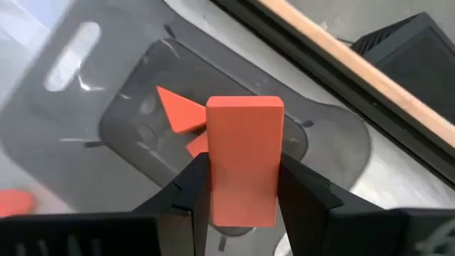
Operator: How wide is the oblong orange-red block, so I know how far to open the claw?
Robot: ~0.028 m.
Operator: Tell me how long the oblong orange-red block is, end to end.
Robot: ~0.058 m.
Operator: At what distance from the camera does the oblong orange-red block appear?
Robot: ~0.089 m.
